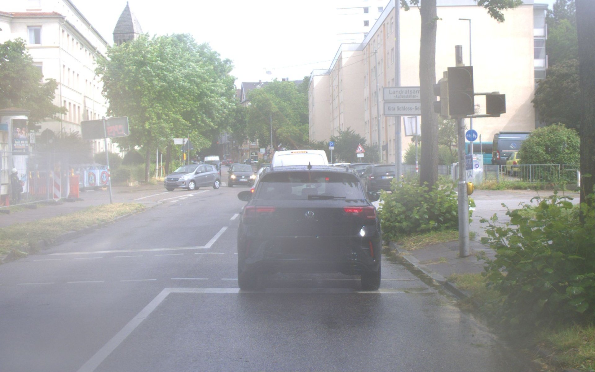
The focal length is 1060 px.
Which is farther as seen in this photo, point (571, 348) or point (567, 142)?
point (567, 142)

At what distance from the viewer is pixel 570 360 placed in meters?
8.13

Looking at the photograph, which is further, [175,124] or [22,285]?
[175,124]

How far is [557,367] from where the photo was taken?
26.1 feet

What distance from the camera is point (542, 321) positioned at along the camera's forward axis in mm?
8969

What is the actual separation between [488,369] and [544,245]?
1.77 m

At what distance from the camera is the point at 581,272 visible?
349 inches

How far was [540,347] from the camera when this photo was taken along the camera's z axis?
870 cm

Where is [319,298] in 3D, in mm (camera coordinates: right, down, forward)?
(277, 1348, 12433)

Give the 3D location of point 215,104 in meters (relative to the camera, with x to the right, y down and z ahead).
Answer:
(-5.80, -5.59, 76.96)

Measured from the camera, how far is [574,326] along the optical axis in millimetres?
8843

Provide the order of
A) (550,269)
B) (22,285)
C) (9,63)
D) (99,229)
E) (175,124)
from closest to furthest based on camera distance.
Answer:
1. (550,269)
2. (22,285)
3. (99,229)
4. (9,63)
5. (175,124)

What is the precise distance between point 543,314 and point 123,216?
2364cm

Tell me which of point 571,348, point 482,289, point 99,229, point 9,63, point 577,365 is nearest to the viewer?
point 577,365

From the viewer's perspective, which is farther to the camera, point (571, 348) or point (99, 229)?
point (99, 229)

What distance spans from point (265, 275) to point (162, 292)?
1.36 m

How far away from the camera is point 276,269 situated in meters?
12.4

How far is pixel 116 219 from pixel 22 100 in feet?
74.4

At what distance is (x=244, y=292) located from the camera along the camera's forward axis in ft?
41.0

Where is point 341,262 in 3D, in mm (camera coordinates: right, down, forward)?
(534, 923, 12326)

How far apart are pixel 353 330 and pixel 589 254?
231 centimetres

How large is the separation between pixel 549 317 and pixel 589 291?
42 cm

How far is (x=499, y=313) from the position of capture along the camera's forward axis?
10.1 meters
